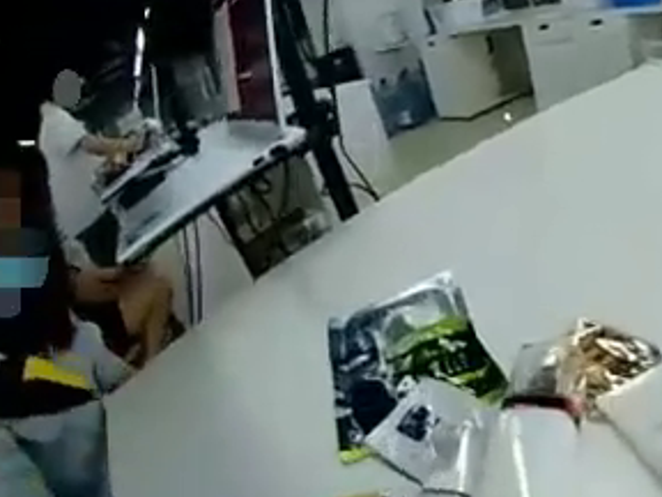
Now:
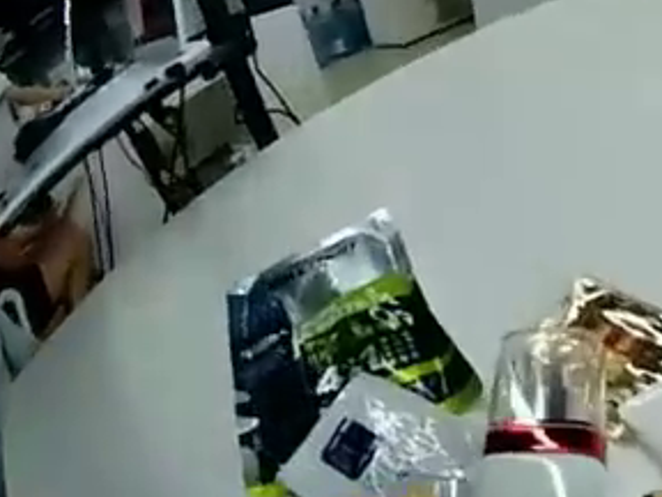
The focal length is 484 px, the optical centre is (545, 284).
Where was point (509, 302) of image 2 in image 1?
[533, 335]
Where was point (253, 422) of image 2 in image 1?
[348, 410]
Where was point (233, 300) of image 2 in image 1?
[333, 332]
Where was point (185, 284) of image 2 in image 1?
[283, 321]
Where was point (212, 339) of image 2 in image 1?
[309, 358]
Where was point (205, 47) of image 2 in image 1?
[301, 132]
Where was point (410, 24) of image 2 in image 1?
[473, 97]
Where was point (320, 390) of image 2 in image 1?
[399, 389]
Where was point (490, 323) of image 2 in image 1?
[519, 348]
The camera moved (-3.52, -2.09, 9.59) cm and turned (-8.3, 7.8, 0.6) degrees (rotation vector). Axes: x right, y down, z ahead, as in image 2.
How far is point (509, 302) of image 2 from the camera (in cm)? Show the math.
In image 1: (533, 335)
Lens distortion: small
With the camera's turn undone = (533, 335) rotated by (8.3, -7.8, -0.6) degrees = (467, 265)
Disparity in x = 467 − 509 = -42 px
Pixels from centre = 467 − 545 = -78 px
Depth = (focal length × move right − pixels from centre × move ahead) / disparity = (484 × (-3.52) − (-78) × 9.59) / (-42) = (-1703.68 − (-748.02)) / (-42) = -955.66 / (-42) = 22.8 cm
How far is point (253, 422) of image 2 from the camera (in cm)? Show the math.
In image 1: (348, 410)
Lens distortion: too large to triangulate
Depth ≈ 19.0 cm
